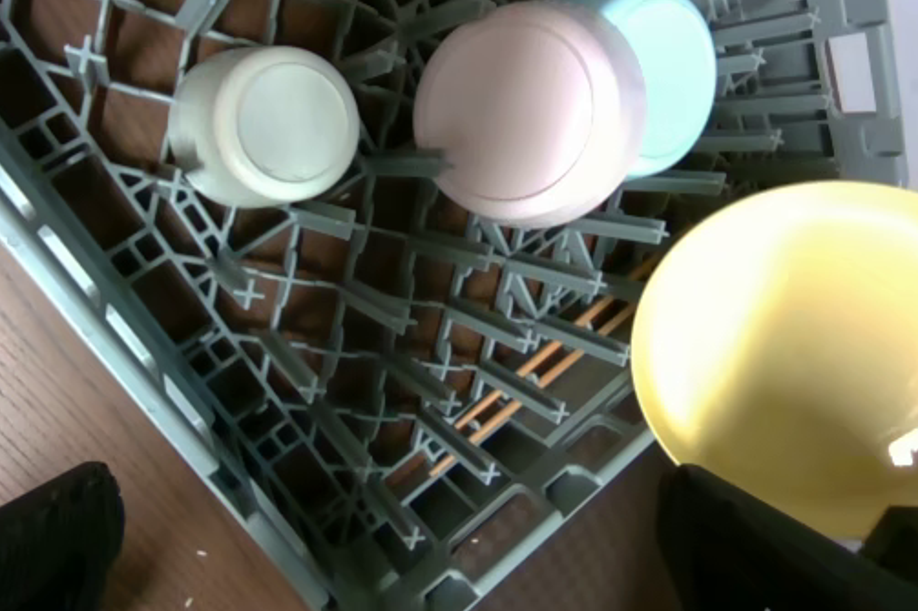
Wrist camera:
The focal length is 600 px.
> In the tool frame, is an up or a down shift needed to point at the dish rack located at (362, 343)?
To aim directly at the dish rack located at (362, 343), the end effector must shift, in its own frame, down.
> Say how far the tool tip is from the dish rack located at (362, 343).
Estimated at 28 centimeters.
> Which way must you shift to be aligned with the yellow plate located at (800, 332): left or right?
I'm going with right.
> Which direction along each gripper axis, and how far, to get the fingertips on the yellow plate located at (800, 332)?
Go 23 centimeters to the right, 9 centimeters down and 21 centimeters forward.
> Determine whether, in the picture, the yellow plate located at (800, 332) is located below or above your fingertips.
In the picture, the yellow plate located at (800, 332) is above the fingertips.
